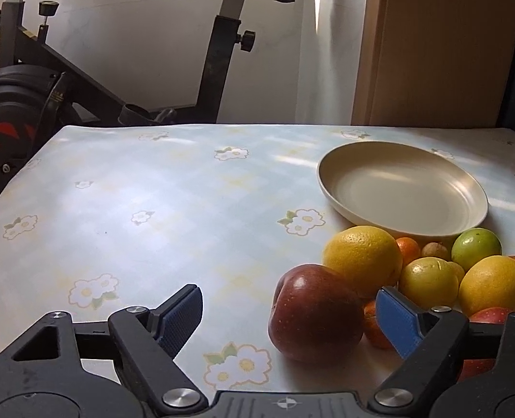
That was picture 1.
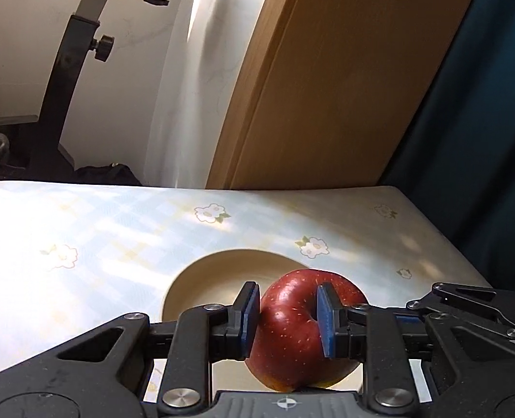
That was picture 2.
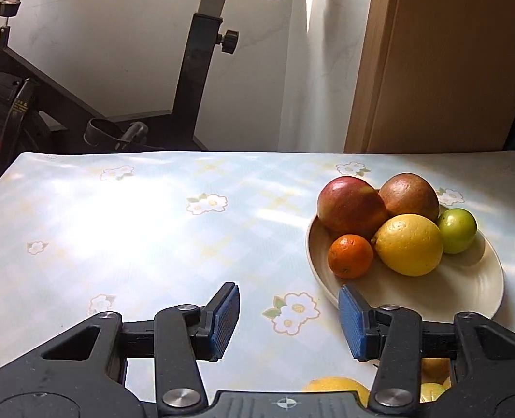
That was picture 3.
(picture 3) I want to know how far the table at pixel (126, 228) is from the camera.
~36.0 centimetres.

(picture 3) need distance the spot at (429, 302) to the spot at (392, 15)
~36.9 centimetres.

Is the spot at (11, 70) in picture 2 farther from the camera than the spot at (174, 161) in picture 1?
Yes.

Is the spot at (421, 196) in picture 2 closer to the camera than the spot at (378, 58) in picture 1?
No.

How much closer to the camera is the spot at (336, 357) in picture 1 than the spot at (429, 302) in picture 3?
7.2 centimetres.

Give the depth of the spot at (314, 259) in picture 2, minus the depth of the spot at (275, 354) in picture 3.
17.6 centimetres.

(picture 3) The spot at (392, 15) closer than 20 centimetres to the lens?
No.

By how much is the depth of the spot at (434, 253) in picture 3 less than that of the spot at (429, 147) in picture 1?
23.5 centimetres.

